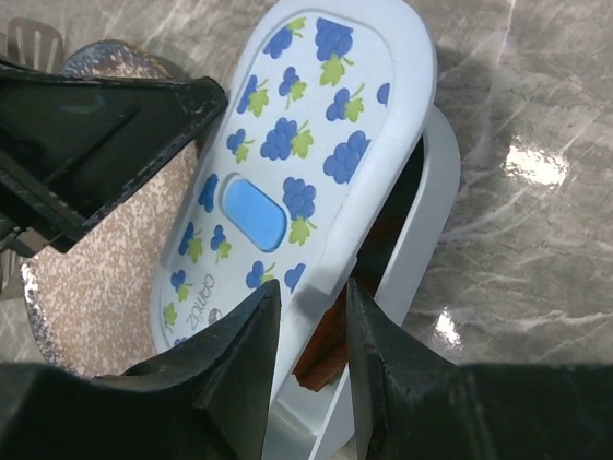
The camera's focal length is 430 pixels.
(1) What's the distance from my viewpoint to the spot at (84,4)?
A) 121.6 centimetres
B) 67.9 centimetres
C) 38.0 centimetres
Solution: C
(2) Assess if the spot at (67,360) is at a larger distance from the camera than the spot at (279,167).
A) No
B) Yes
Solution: B
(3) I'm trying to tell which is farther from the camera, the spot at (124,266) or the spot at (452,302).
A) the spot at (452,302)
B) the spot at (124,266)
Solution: B
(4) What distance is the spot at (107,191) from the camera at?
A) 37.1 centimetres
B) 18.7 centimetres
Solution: B
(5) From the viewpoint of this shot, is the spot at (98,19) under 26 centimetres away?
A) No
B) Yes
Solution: A
